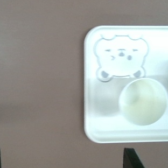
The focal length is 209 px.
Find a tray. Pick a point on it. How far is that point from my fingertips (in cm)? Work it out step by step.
Where the fingertips would meet: at (61, 159), depth ≈ 16.4 cm
Tray: at (100, 121), depth ≈ 40.7 cm
Forward = object depth − fingertip depth = 40.7 − 16.4 = 24.3 cm
Right of the fingertips ≈ 6.0 cm
Down from the fingertips ≈ 1.8 cm
Straight-line distance = √(forward² + right² + down²) = √(24.3² + 6.0² + 1.8²) = 25.1 cm
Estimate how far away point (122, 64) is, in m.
0.40
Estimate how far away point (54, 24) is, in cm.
38.6
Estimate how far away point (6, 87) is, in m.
0.40
